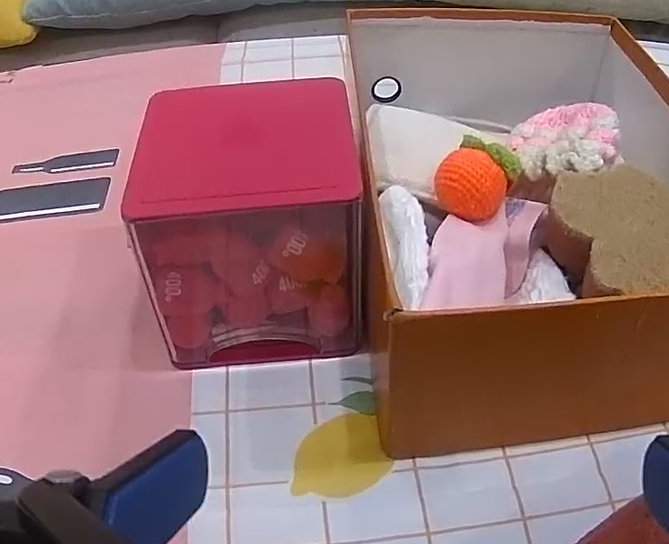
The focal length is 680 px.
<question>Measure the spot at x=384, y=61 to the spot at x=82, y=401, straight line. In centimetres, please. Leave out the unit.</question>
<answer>32.0</answer>
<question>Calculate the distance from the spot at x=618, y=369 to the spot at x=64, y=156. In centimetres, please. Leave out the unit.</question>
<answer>47.0</answer>
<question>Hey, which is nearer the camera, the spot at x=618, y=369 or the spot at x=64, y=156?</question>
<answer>spot at x=618, y=369</answer>
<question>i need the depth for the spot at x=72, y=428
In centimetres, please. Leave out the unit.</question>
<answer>36.6</answer>
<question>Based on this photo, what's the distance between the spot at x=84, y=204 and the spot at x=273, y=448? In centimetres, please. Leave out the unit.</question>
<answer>26.5</answer>
